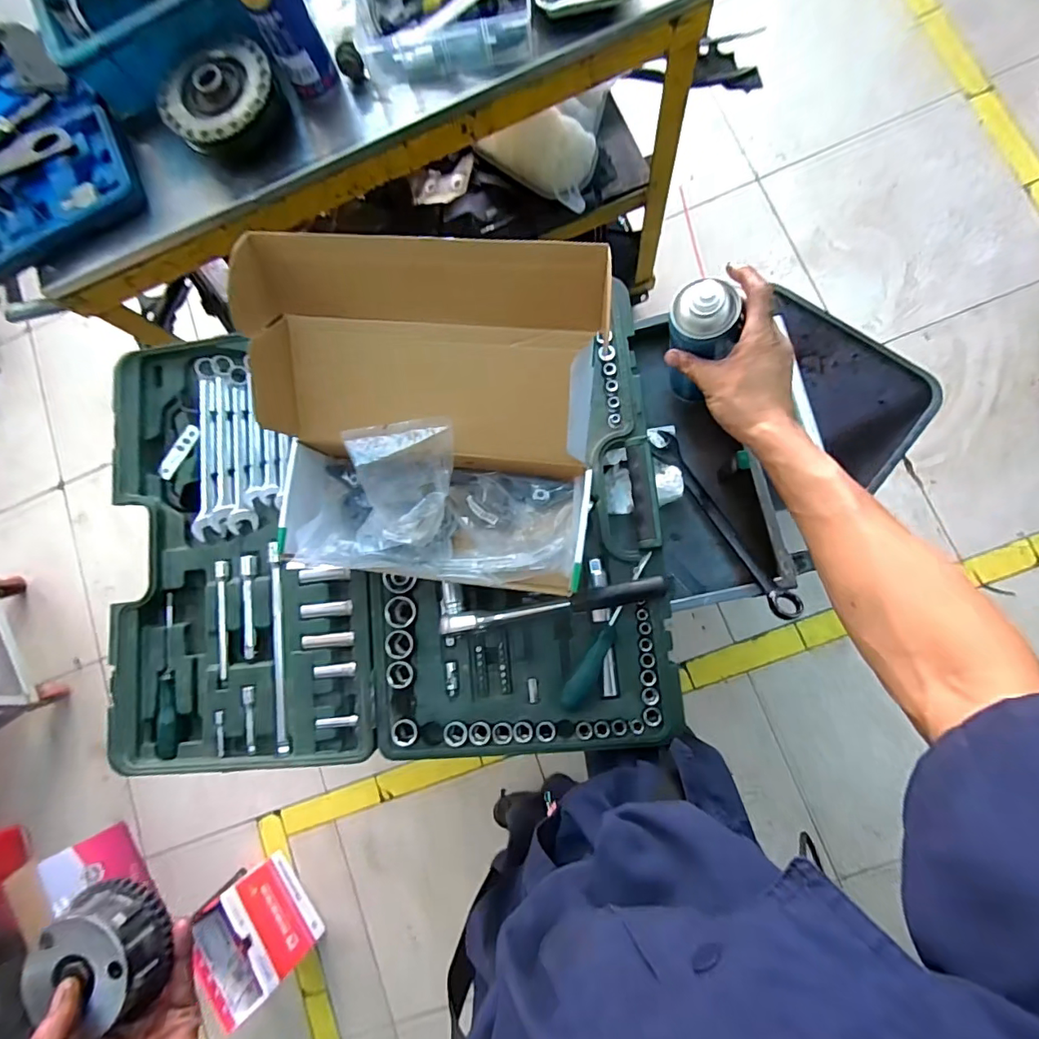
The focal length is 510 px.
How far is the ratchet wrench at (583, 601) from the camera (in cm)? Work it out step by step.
Edge pixels: (440, 604), (664, 595)
True span across the line of sight ≈ 23.5 cm
Span in pixels = √((664 - 440)² + (604 - 595)²) = 224 px
Depth = focal length × true span / span in pixels = 510 × 23.5 / 224 = 53.5 cm
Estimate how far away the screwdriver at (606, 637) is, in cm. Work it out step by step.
Edge pixels: (652, 553), (566, 711)
True span across the line of sight ≈ 19.1 cm
Span in pixels = √((652 - 566)² + (711 - 553)²) = 180 px
Depth = focal length × true span / span in pixels = 510 × 19.1 / 180 = 54.1 cm
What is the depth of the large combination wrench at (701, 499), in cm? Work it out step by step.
Edge pixels: (652, 428), (797, 620)
True span across the line of sight ≈ 28.8 cm
Span in pixels = √((797 - 652)² + (620 - 428)²) = 241 px
Depth = focal length × true span / span in pixels = 510 × 28.8 / 241 = 60.9 cm
